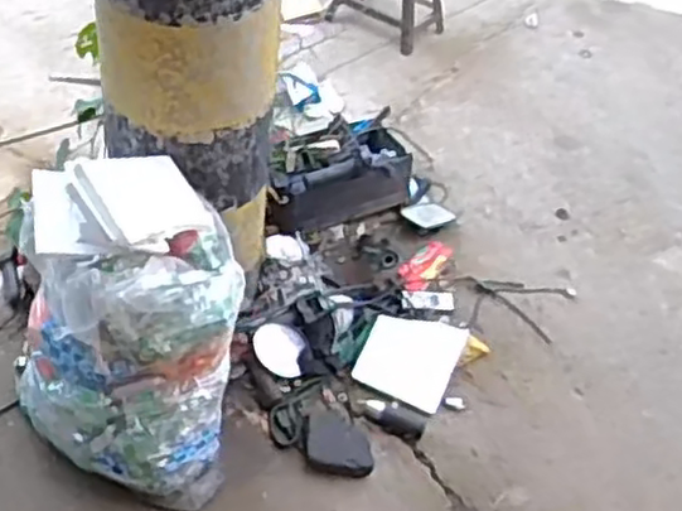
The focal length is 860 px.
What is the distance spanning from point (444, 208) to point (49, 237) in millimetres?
983

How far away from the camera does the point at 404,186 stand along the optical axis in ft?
6.273

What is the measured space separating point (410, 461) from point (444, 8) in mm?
1246

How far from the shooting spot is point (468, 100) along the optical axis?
223.6 centimetres

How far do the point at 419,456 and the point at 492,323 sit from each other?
33.3 centimetres

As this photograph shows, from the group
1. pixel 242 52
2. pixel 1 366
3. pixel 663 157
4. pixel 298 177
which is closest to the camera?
pixel 242 52

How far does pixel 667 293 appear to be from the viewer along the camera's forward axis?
1.890 metres

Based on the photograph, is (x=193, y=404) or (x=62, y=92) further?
(x=62, y=92)

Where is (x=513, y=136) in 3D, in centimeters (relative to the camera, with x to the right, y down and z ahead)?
(39.1, -28.0, 214.2)

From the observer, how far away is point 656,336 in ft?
5.943

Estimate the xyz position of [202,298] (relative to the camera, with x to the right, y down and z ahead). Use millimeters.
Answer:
(-212, 65, 1296)

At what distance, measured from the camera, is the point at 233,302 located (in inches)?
52.76

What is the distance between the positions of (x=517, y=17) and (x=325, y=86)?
548 millimetres

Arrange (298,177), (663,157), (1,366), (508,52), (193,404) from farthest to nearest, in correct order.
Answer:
(508,52) > (663,157) > (298,177) > (1,366) > (193,404)

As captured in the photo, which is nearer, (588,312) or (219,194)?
(219,194)

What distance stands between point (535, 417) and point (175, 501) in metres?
0.671

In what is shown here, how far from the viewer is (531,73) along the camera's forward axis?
2.274m

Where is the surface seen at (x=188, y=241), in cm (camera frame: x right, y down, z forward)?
(-24.6, -2.3, 136.0)

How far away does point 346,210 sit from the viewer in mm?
1913

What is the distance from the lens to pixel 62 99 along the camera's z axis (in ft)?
6.952

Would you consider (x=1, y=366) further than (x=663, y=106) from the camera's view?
No

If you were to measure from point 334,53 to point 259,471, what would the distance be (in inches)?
47.04

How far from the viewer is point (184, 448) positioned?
4.765ft
